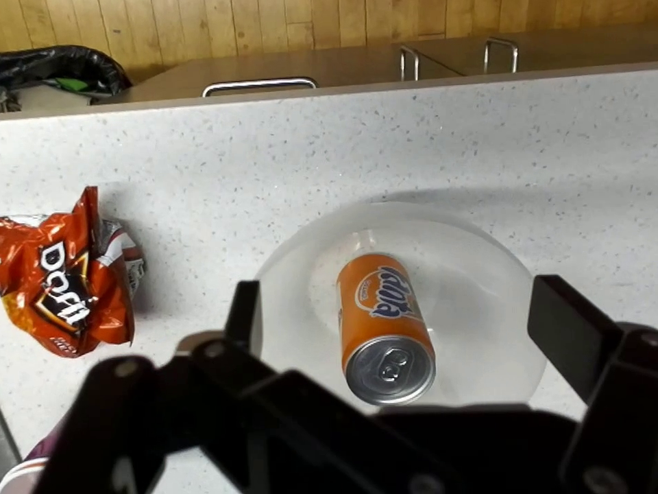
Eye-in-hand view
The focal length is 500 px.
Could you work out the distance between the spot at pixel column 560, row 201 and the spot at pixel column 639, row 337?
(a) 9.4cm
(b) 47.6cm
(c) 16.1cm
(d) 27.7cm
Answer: d
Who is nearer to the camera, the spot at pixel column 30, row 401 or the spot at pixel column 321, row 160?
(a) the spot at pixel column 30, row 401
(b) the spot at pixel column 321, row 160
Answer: b
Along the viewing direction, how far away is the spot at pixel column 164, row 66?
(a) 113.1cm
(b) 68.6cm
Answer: a
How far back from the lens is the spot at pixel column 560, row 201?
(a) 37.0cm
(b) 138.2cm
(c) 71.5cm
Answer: a
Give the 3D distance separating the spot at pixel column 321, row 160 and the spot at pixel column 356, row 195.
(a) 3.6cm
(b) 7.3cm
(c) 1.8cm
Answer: a
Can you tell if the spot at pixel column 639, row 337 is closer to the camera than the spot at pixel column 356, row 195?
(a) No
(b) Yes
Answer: b
